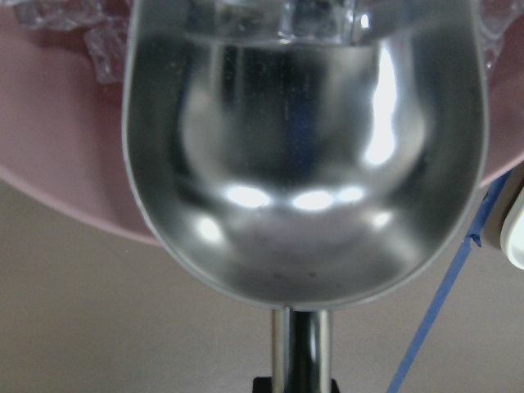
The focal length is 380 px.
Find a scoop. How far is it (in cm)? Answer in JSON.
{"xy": [304, 137], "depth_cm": 11.6}
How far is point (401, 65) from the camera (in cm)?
11.2
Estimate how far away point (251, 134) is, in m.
0.115
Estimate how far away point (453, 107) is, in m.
0.107
